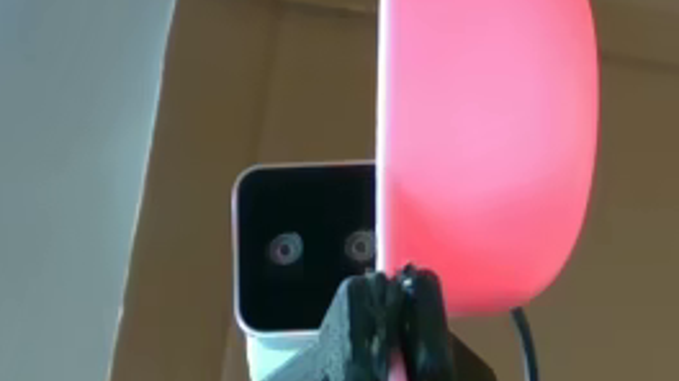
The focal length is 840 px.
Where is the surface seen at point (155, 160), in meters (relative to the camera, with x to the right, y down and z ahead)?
(-0.215, -0.034, 0.989)

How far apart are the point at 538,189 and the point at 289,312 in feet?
0.295

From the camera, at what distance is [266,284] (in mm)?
200

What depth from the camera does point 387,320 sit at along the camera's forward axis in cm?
10.2

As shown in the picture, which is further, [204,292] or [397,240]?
[204,292]

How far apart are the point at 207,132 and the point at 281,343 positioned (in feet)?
2.630

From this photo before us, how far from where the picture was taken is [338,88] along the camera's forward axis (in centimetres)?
96.6

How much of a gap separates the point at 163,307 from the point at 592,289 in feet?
1.600

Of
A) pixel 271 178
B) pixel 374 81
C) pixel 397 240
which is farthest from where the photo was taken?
pixel 374 81

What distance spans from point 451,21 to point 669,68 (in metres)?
0.850

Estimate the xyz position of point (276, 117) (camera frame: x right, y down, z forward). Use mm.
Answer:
(-72, -83, 974)

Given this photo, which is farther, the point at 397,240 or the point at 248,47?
the point at 248,47

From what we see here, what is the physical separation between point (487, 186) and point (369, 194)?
8.2cm

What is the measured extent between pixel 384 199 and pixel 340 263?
80 millimetres

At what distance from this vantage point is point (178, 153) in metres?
0.986

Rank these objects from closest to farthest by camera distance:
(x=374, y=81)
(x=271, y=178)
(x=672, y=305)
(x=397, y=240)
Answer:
1. (x=397, y=240)
2. (x=271, y=178)
3. (x=672, y=305)
4. (x=374, y=81)

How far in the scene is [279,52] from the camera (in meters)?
0.979

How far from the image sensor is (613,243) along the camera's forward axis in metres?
0.896

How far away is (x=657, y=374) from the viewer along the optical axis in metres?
0.880

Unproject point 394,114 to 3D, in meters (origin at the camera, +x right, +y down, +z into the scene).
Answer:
(0.008, -0.011, 0.124)

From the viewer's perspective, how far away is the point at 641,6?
905mm

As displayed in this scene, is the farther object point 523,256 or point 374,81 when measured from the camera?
point 374,81

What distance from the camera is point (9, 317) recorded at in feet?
8.459
